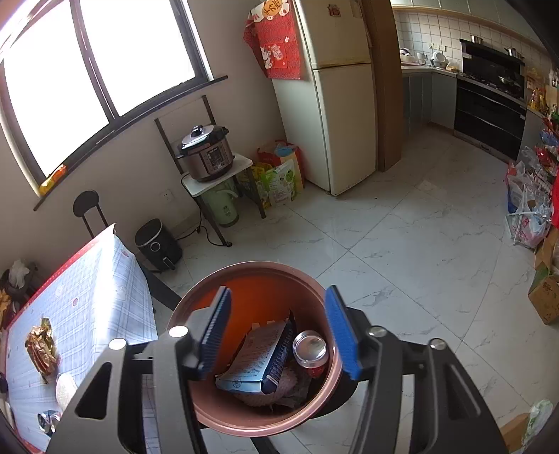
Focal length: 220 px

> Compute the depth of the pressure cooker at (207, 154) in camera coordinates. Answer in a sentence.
It's about 1017 millimeters away.
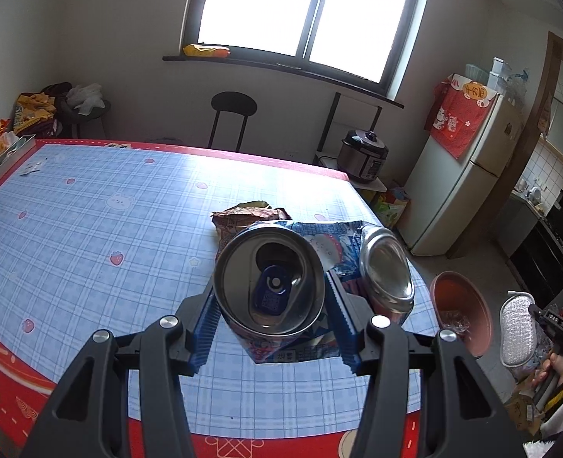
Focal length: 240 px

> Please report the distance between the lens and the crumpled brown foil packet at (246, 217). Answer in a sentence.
The crumpled brown foil packet at (246, 217) sits about 355 millimeters away.
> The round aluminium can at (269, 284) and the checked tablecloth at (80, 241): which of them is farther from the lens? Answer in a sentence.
My answer is the checked tablecloth.
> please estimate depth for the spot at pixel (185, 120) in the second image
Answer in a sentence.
That's 1215 millimeters.
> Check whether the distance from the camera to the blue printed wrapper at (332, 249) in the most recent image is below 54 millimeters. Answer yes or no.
No
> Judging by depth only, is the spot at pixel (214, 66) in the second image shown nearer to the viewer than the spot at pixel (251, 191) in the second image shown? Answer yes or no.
No
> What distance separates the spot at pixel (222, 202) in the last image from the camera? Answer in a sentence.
It's 478 millimeters away.
